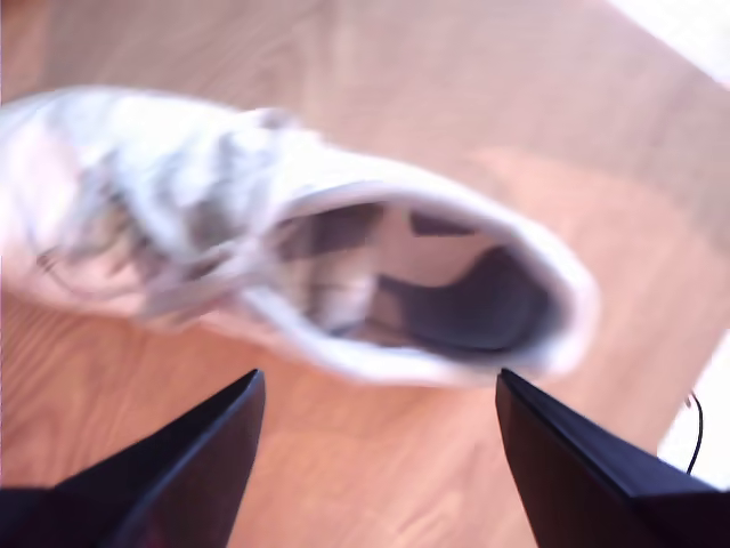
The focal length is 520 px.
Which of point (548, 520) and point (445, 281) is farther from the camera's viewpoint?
point (445, 281)

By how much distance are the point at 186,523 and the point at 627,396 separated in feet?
0.87

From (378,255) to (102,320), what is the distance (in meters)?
0.14

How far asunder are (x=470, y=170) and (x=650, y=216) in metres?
0.10

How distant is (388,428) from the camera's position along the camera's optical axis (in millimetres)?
277

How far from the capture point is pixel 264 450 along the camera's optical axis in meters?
0.27

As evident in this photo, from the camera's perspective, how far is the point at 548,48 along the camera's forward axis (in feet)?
0.92

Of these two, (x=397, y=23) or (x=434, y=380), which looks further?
(x=397, y=23)

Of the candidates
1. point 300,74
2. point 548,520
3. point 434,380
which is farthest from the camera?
point 300,74

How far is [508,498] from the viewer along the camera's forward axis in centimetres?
28.4

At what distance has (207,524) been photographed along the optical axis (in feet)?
0.32

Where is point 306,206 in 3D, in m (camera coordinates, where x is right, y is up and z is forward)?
(-0.023, 0.024, 0.183)

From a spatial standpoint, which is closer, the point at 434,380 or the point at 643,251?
the point at 434,380

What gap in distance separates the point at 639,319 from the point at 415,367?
0.16 meters

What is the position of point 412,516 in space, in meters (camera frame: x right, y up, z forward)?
(0.022, -0.130, 0.280)

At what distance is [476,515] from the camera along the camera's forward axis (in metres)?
0.28

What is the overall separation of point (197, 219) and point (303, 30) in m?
0.14

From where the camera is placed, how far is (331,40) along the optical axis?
270mm

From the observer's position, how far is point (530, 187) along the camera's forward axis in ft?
0.92

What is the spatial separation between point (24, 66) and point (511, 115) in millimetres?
248

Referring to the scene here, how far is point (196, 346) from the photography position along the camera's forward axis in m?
0.27

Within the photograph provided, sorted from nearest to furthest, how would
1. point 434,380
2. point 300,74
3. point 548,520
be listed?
point 548,520 → point 434,380 → point 300,74

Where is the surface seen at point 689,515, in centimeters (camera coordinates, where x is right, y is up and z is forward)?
(3.9, -3.0, 6.5)
